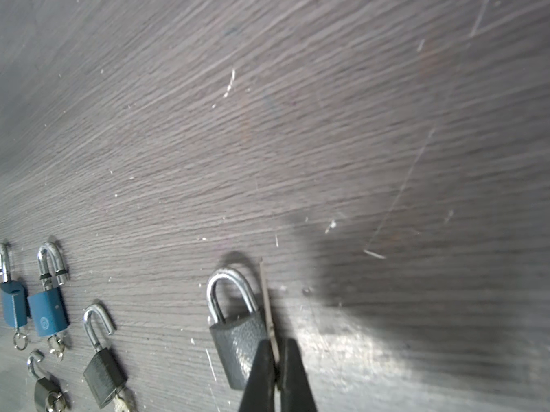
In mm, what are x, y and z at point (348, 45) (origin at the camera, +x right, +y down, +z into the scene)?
(25, -52, 93)

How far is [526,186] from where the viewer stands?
0.245 feet

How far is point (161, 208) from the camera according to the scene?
15.6 centimetres

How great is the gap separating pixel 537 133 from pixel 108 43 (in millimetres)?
204

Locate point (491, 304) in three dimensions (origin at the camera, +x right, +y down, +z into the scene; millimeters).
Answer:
(65, 28, 83)

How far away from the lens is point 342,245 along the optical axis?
0.343 feet

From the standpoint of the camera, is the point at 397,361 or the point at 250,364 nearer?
the point at 397,361

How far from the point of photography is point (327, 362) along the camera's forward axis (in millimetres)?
115

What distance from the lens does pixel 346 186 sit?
100mm

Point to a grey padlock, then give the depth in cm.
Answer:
(237, 338), 12.3 cm

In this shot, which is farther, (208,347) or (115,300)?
(115,300)

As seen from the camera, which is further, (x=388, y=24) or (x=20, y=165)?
(x=20, y=165)

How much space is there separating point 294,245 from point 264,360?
4.5 cm

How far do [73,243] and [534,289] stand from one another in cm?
27.0

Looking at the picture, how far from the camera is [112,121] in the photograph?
6.66 inches

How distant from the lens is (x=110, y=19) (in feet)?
0.51

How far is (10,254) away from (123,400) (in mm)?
218

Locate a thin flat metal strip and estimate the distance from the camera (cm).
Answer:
(267,305), 12.1 cm

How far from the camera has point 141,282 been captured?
17.7 centimetres
